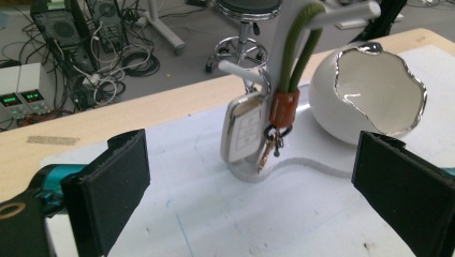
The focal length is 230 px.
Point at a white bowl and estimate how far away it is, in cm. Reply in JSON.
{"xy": [367, 93], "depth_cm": 32.7}
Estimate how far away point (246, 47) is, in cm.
137.1
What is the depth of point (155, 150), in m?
0.303
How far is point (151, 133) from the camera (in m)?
0.320
